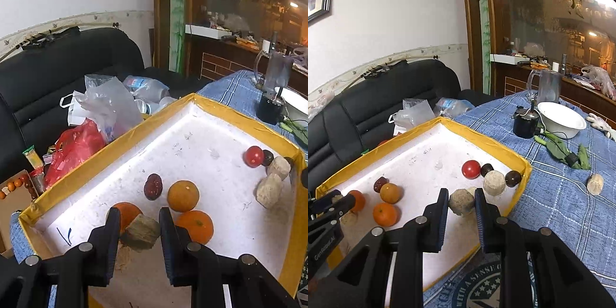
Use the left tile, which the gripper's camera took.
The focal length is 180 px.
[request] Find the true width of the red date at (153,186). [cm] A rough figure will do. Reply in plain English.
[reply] 2 centimeters
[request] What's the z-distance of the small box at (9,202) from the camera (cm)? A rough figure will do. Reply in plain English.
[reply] 54 centimeters.
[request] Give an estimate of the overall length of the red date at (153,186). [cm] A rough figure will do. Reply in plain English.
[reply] It measures roughly 3 centimeters.
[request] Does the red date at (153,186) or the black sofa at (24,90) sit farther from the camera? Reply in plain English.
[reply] It's the black sofa.
